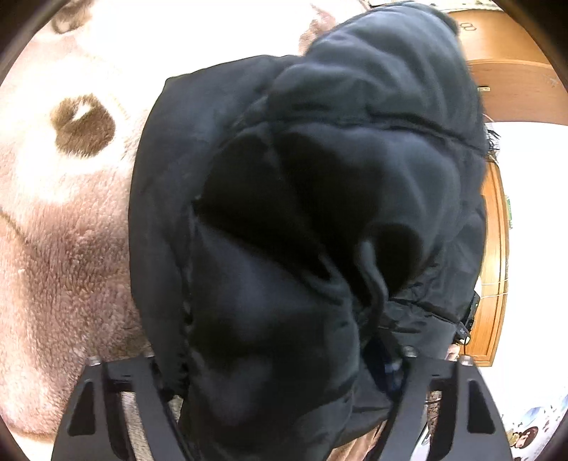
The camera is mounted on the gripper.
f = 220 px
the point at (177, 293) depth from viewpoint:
6.8cm
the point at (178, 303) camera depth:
6.8cm
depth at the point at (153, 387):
5.9cm
